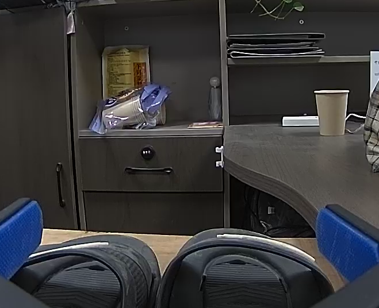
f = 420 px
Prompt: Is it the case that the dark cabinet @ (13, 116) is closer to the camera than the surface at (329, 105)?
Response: No.

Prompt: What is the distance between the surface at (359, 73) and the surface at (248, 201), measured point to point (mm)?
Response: 561mm.

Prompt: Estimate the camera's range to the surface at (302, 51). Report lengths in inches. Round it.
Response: 41in.

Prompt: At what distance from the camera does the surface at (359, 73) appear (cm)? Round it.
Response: 132cm.

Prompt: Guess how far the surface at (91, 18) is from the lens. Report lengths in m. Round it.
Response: 1.23m.

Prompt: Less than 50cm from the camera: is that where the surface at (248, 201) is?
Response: No.

